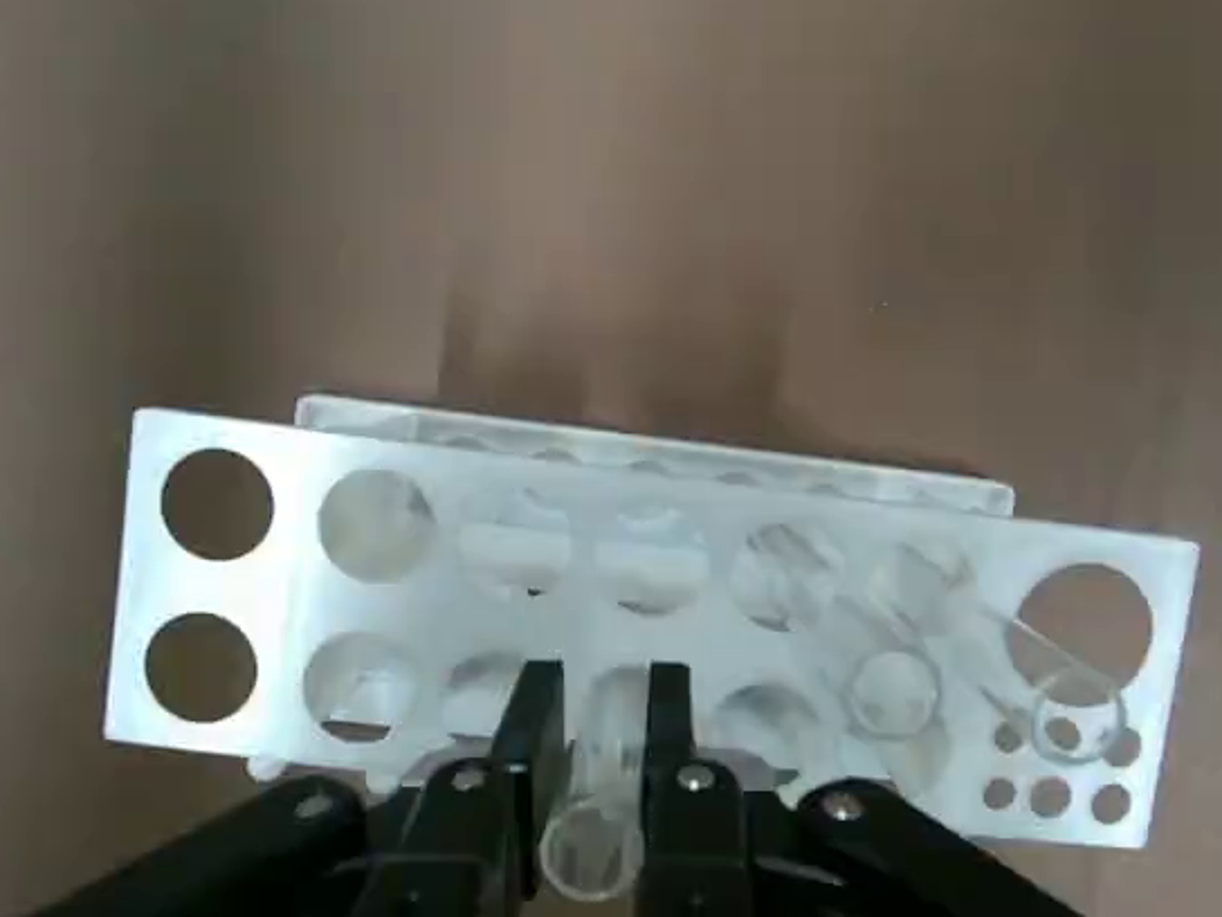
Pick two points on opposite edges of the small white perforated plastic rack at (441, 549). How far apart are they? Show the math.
Real span ≈ 22.2 cm
Edge pixels: (122, 566), (1173, 688)
Span in pixels = √((1173 - 122)² + (688 - 566)²) = 1058 px
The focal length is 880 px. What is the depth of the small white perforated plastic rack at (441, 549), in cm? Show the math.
Distance = focal length · real span / span in pixels = 880 · 22.2 / 1058 = 18.5 cm
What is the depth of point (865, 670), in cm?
18.2
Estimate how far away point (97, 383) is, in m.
0.268
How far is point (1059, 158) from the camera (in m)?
0.274
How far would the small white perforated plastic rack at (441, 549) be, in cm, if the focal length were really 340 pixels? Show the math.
Distance = focal length · real span / span in pixels = 340 · 22.2 / 1058 = 7.1 cm
